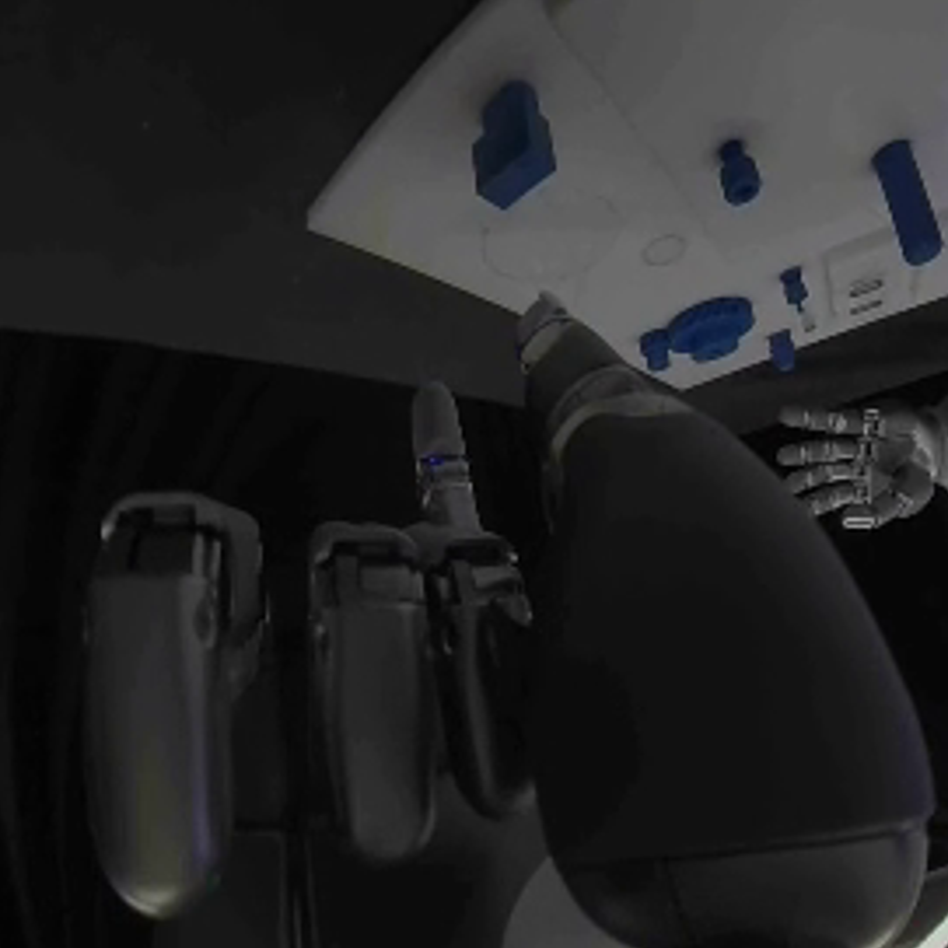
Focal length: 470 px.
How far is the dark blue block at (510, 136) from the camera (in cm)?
12.6
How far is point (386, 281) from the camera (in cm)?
21.8
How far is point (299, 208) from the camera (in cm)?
15.8
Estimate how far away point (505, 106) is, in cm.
12.2
